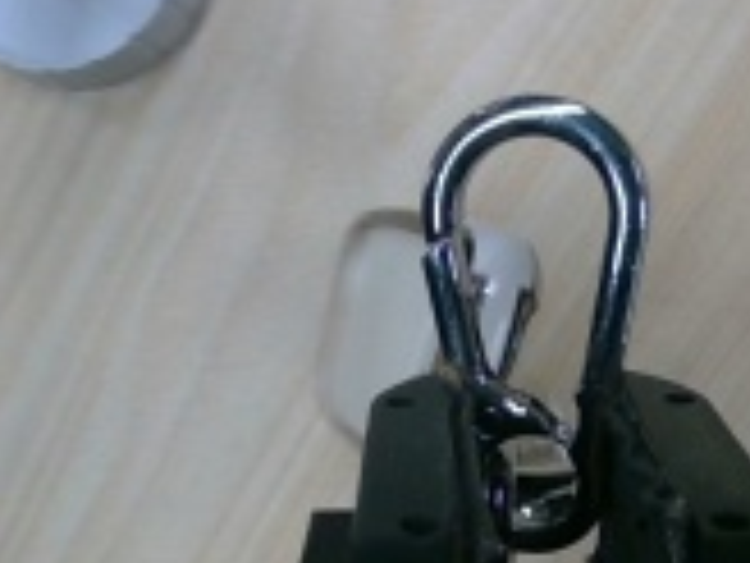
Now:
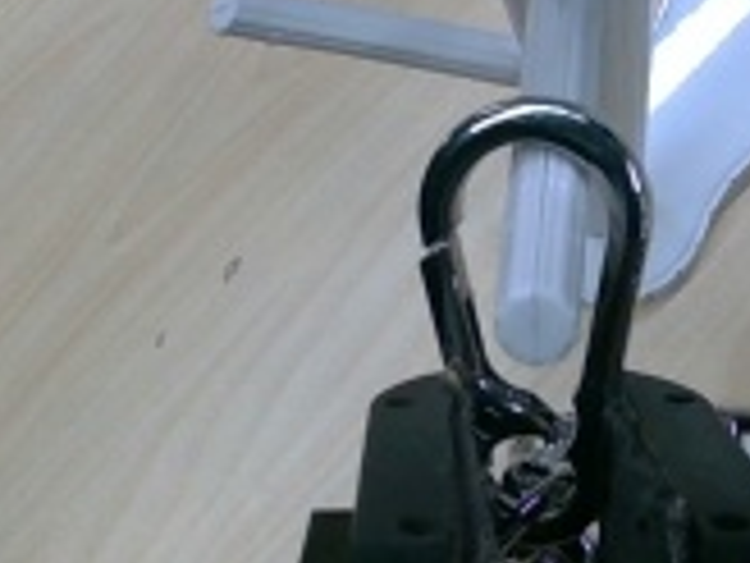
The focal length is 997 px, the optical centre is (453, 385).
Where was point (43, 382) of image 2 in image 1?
out of view
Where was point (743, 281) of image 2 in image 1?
out of view
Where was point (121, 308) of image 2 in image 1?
out of view
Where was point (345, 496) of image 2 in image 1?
out of view
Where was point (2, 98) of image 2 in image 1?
out of view
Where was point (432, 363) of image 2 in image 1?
out of view
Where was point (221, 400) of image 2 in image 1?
out of view
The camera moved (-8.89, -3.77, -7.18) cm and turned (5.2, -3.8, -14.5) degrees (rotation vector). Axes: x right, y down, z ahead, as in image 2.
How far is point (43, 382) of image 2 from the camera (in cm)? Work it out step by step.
Match in image 1: out of view, so can't triangulate
Depth ≈ 32.8 cm
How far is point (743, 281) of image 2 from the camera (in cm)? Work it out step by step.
Match in image 1: out of view, so can't triangulate
Depth ≈ 29.0 cm
